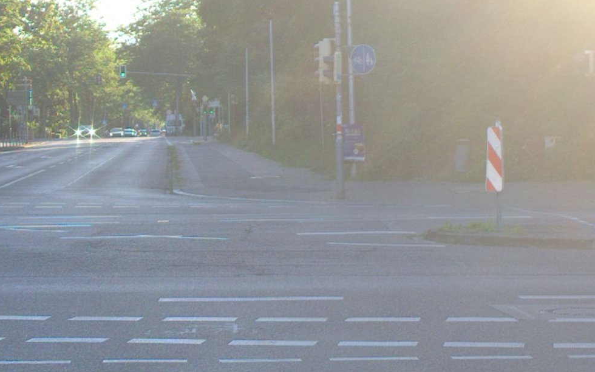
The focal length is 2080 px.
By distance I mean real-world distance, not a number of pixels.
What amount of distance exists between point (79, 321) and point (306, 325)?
1796 millimetres

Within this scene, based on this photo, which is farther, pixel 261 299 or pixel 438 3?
pixel 438 3

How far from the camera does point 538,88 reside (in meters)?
46.2

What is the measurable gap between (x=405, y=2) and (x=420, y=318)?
34369 mm

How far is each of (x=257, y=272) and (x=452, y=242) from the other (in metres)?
4.45

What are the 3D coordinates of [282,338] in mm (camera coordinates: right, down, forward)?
(-104, 1052, 14476)

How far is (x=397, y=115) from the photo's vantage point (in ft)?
165

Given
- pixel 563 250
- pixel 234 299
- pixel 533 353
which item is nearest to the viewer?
pixel 533 353

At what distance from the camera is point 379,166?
50.2m

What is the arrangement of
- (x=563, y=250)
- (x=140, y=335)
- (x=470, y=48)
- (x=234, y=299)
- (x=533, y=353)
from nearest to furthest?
1. (x=533, y=353)
2. (x=140, y=335)
3. (x=234, y=299)
4. (x=563, y=250)
5. (x=470, y=48)

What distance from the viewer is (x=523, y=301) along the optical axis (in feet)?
56.5

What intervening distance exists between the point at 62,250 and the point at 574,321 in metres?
9.37

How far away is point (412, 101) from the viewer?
157 feet

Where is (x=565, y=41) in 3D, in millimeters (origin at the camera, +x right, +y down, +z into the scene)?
(5819, -3115, 45440)

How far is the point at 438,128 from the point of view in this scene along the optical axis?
47745 mm

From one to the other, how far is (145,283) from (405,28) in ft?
98.7

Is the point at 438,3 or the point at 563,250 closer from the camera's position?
the point at 563,250

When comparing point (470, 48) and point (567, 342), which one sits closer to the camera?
point (567, 342)

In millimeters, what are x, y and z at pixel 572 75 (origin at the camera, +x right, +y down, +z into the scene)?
(6129, -2455, 46685)

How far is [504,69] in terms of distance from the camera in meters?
47.2

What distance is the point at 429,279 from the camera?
64.3ft

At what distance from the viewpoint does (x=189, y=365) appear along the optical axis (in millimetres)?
13014

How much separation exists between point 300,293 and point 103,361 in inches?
199
